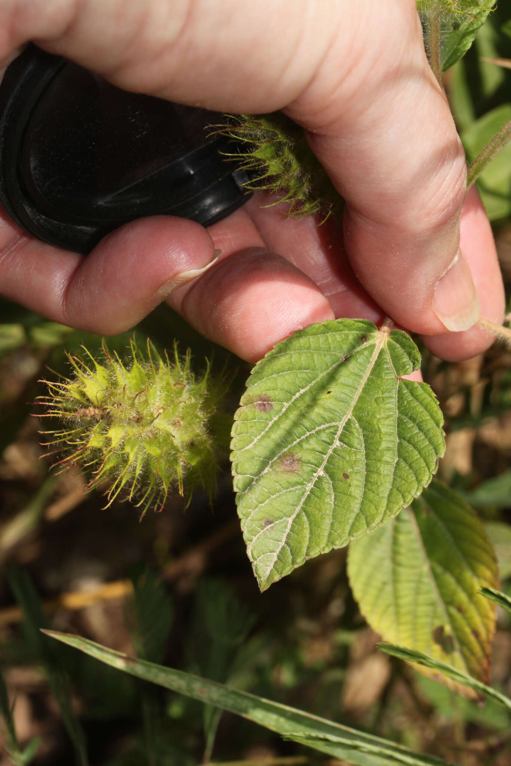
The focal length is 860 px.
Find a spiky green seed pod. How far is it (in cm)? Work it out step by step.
Location: (138, 423)
Endpoints: (49, 388), (215, 453)
Size in the image = √((215 - 49)² + (453 - 388)²) = 178 px
Physical size ≈ 2.9 cm
Depth = focal length · physical size / size in the image = 860 · 2.9 / 178 = 14.0 cm
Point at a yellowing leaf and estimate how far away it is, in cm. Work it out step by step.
Location: (431, 582)
Endpoints: (407, 508), (466, 692)
Size in the image = √((466 - 407)² + (692 - 508)²) = 193 px
Physical size ≈ 3.5 cm
Depth = focal length · physical size / size in the image = 860 · 3.5 / 193 = 15.6 cm
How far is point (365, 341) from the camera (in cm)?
14.0
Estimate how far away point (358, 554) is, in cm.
15.9
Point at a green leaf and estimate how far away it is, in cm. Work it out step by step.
Location: (330, 441)
Endpoints: (259, 584), (388, 331)
Size in the image = √((388 - 259)² + (584 - 331)²) = 284 px
Physical size ≈ 4.3 cm
Depth = focal length · physical size / size in the image = 860 · 4.3 / 284 = 13.0 cm
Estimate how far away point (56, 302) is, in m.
0.167
